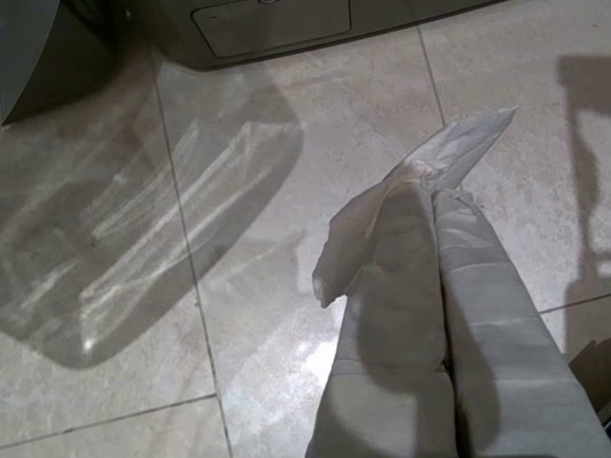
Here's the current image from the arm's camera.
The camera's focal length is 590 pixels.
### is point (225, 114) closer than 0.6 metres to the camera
No

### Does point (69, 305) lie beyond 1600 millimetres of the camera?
No

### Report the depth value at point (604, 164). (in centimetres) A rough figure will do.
It's roughly 70 centimetres from the lens.

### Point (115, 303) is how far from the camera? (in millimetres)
Roughly 736 millimetres.

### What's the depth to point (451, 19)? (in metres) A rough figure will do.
Close to 0.74 metres.

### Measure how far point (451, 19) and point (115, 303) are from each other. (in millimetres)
I'd say 549 millimetres.

